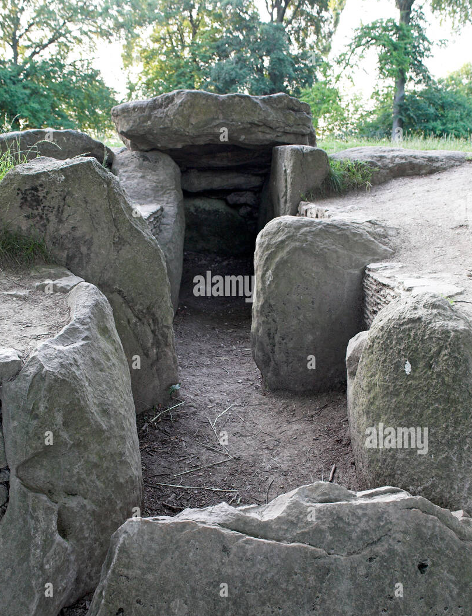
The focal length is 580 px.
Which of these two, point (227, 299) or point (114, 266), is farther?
point (227, 299)

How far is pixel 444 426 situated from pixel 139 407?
2.63 m

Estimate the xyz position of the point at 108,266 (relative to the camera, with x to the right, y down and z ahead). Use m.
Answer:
(-0.98, -0.32, 4.43)

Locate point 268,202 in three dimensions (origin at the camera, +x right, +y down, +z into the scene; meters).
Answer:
(0.48, -1.55, 8.50)

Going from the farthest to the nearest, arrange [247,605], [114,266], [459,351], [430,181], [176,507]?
[430,181] → [114,266] → [176,507] → [459,351] → [247,605]

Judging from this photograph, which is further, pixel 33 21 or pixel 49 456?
pixel 33 21

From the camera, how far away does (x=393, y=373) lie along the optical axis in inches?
125

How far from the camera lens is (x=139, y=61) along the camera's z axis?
1848 centimetres

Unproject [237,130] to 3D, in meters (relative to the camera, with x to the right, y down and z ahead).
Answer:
(0.02, -2.28, 7.44)

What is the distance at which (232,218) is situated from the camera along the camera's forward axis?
352 inches

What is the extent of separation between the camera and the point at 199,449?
14.5 feet

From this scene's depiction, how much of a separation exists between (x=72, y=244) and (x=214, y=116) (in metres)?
3.71

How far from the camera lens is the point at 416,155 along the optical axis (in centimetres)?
828

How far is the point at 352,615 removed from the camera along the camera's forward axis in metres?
2.35

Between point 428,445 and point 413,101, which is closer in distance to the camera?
point 428,445

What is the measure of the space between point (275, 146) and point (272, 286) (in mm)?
3593

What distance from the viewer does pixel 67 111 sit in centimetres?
1454

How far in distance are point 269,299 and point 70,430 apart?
8.56 ft

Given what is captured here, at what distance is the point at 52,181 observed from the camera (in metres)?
4.16

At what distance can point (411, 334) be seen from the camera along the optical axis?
3.13 meters

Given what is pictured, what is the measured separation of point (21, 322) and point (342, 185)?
5559 millimetres

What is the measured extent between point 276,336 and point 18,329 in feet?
8.12

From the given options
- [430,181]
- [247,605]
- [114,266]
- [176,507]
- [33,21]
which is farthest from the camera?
[33,21]
